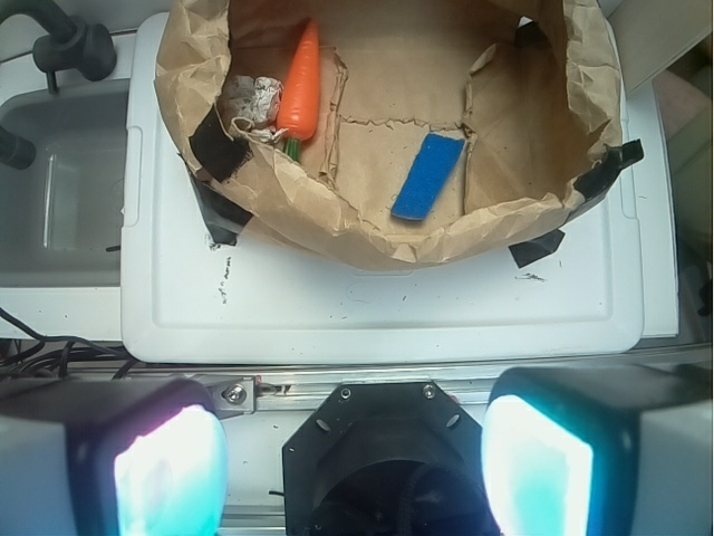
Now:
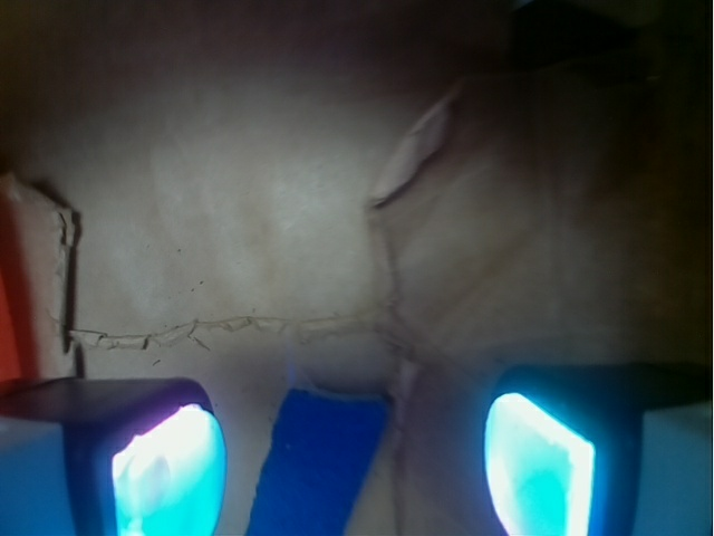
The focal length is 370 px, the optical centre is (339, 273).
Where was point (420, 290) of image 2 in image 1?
[477, 116]
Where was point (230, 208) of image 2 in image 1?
[410, 78]
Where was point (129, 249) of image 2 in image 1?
[367, 87]
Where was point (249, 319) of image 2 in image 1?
[411, 119]
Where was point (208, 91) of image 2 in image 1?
[408, 37]
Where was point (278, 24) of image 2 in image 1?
[438, 20]
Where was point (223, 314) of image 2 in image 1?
[401, 116]
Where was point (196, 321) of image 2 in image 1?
[389, 117]
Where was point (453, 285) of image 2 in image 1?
[490, 115]
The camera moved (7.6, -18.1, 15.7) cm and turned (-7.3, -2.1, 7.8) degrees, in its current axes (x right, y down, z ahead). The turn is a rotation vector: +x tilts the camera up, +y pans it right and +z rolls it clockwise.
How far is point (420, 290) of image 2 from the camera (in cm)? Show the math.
Match in image 1: (477, 116)
Lens distortion: small
Without the rotation = (477, 116) rotated by (7.3, 2.1, -7.8) degrees = (475, 34)
Parallax in y = 34 - 290 = -256 px
Pixels from centre = 34 - 273 = -239 px
Depth = (focal length * move down - pixels from centre * move ahead) / parallax = (370 * (-18.1) - (-239) * 15.7) / (-256) = (-6697 - (-3752.3)) / (-256) = -2944.7 / (-256) = 11.5 cm
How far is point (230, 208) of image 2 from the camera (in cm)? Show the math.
Match in image 1: (410, 78)
Lens distortion: small
Without the rotation = (410, 78) rotated by (7.3, 2.1, -7.8) degrees = (398, 2)
Parallax in y = 2 - 208 = -206 px
Pixels from centre = 2 - 273 = -271 px
Depth = (focal length * move down - pixels from centre * move ahead) / parallax = (370 * (-18.1) - (-271) * 15.7) / (-206) = (-6697 - (-4254.7)) / (-206) = -2442.3 / (-206) = 11.9 cm
